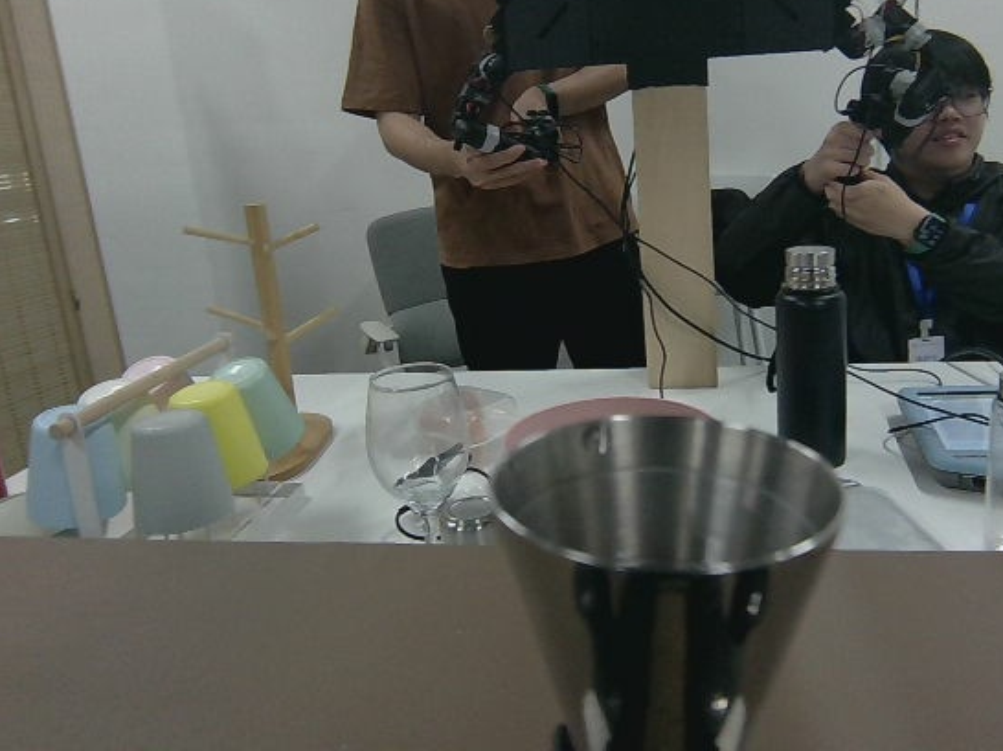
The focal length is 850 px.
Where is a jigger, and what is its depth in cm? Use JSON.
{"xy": [667, 645], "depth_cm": 20.0}
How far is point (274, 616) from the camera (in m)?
0.501
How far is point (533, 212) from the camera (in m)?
1.460
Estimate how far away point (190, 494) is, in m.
0.663
